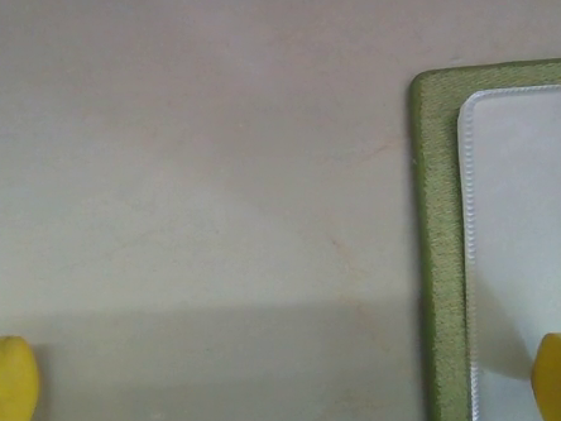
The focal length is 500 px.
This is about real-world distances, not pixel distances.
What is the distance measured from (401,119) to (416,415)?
6.0cm

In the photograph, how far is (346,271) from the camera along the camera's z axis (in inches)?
3.93

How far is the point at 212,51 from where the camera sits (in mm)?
94

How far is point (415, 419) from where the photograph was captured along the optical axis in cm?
10.4

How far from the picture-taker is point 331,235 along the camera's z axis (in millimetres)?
99

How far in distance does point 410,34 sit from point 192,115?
0.147ft

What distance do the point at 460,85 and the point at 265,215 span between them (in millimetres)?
45

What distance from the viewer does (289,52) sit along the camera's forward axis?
94 millimetres

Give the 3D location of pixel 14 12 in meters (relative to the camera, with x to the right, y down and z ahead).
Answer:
(-0.052, -0.039, 0.093)

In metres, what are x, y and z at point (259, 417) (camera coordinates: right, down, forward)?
(-0.004, 0.042, 0.104)

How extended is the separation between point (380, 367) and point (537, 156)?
0.052m

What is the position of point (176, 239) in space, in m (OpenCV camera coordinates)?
(-0.021, 0.006, 0.099)

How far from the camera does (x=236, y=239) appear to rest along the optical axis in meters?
0.099

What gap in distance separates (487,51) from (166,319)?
8.2cm

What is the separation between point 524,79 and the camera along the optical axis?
0.094m

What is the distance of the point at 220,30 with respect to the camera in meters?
0.094

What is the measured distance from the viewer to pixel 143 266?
0.328ft

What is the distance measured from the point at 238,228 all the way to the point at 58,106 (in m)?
0.043
